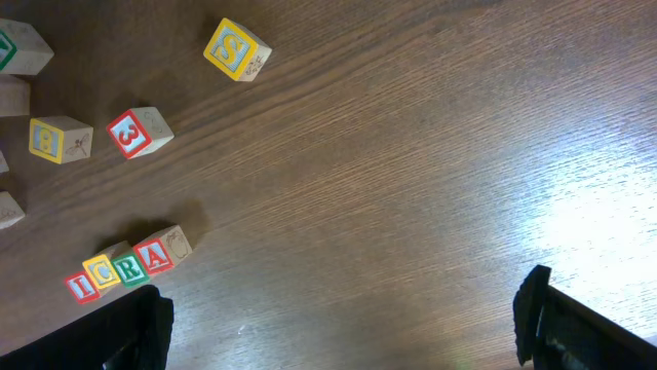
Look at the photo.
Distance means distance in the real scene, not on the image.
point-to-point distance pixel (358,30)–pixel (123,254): 27 centimetres.
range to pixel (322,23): 24 centimetres.
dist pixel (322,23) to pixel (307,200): 14 centimetres.
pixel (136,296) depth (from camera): 8 centimetres.
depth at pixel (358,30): 24 centimetres.
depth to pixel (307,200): 28 centimetres.
